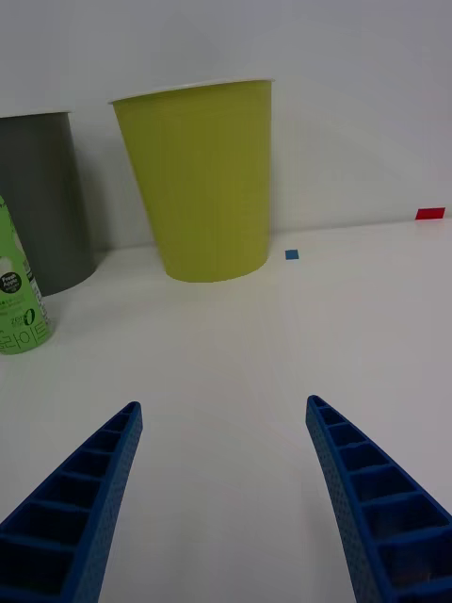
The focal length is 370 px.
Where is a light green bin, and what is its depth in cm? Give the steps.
Pixel: (202, 180)
Endpoints: (190, 85), (207, 281)
Apparent span = sqrt((207 - 190)**2 + (281 - 85)**2) = 197 px
Real span ~ 22.8 cm
Distance = focal length * real span / apparent span = 370 * 22.8 / 197 = 42.8 cm
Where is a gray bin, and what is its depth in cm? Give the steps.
Pixel: (42, 206)
Endpoints: (26, 115), (61, 290)
Apparent span = sqrt((61 - 26)**2 + (290 - 115)**2) = 178 px
Real span ~ 22.6 cm
Distance = focal length * real span / apparent span = 370 * 22.6 / 178 = 47.0 cm
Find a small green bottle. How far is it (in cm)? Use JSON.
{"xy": [20, 286], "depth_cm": 37.1}
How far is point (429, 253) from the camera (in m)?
0.492
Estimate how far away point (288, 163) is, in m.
0.584
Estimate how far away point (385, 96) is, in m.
0.528
